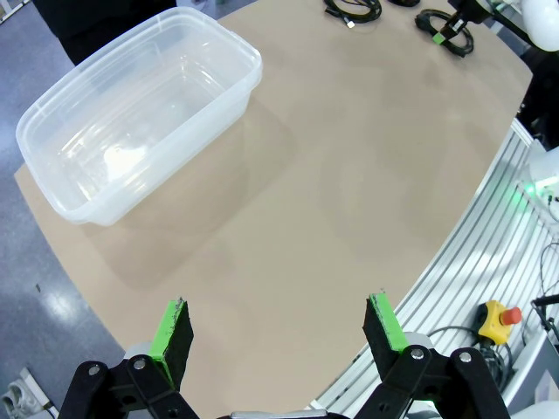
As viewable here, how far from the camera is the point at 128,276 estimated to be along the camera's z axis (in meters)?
0.401

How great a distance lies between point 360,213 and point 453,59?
49.4 cm

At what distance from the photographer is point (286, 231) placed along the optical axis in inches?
17.60

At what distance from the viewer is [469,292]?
60.8cm

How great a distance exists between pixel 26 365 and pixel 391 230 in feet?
5.409

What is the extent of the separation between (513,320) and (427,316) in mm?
192

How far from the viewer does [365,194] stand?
47.9 cm

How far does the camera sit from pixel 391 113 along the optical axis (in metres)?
0.532

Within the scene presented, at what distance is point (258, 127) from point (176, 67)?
0.187 metres

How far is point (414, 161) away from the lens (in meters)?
0.510

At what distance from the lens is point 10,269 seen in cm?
115.2

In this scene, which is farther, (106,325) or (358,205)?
(358,205)

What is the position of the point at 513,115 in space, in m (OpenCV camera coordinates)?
(0.570, -0.242, 0.594)

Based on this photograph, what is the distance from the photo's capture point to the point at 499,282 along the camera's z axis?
625 millimetres

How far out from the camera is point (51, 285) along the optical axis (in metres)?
1.168

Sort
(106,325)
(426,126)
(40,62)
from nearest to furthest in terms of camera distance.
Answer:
(106,325)
(426,126)
(40,62)

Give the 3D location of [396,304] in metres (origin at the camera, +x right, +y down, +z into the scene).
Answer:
(0.175, 0.133, 0.436)

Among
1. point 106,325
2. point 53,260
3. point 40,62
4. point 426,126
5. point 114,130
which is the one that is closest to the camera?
point 106,325

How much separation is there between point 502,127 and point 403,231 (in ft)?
1.305

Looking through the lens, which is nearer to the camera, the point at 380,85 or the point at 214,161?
the point at 214,161

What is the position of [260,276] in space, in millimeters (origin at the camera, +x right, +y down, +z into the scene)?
(-25, 84, 425)

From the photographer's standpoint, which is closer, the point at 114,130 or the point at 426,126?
the point at 114,130

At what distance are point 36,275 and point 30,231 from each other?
0.224 metres
